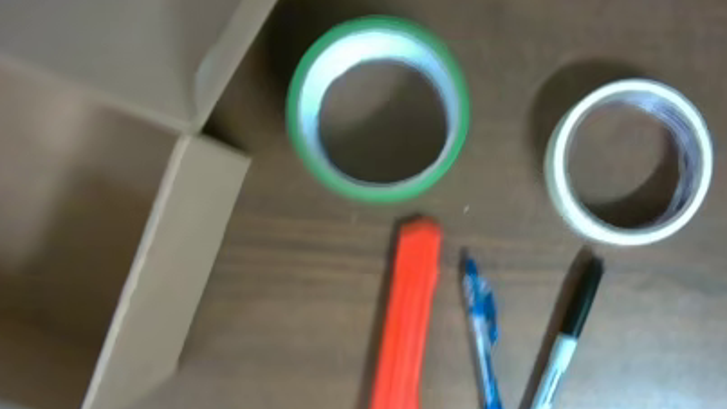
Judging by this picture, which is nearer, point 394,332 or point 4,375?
point 4,375

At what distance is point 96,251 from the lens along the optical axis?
35.9cm

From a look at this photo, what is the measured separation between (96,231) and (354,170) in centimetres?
15.2

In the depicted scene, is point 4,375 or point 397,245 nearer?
point 4,375

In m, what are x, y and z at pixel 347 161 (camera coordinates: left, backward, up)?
(0.008, -0.349, 0.025)

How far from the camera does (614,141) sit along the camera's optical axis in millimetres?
337

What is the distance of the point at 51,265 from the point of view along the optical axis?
1.183 ft

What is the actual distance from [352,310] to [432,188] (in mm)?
86

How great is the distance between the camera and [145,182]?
0.36m

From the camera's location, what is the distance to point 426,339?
13.54 inches

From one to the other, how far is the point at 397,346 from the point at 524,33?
19.8cm

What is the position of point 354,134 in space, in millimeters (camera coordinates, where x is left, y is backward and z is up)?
(4, -349, 40)

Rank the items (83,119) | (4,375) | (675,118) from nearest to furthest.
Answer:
(4,375) → (675,118) → (83,119)

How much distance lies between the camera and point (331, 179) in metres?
0.30

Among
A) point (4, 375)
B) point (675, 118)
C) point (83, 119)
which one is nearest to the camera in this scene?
point (4, 375)

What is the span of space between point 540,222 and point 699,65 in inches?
5.30

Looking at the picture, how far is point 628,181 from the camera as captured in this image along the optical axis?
336 millimetres

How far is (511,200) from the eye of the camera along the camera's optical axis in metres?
0.34

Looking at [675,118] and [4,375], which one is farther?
[675,118]

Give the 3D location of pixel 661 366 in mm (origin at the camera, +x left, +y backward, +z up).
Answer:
(-183, -333, -100)

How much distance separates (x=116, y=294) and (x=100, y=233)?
0.04m

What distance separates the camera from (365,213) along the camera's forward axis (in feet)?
1.14

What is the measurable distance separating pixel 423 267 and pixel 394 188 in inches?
2.50
